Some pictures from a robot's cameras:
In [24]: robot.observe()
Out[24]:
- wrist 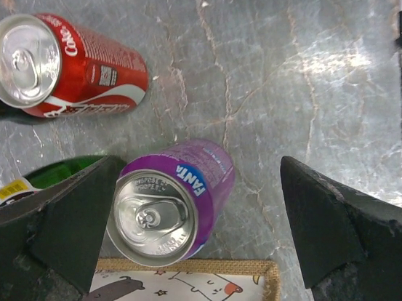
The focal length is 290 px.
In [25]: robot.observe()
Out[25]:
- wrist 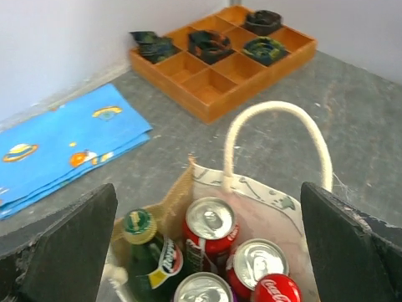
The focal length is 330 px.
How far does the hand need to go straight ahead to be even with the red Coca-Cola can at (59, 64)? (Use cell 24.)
4.9 cm
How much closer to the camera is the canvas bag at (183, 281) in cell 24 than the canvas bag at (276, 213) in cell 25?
11.8 cm
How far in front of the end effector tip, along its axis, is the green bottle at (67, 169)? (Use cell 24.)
3.2 cm
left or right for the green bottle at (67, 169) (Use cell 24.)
left
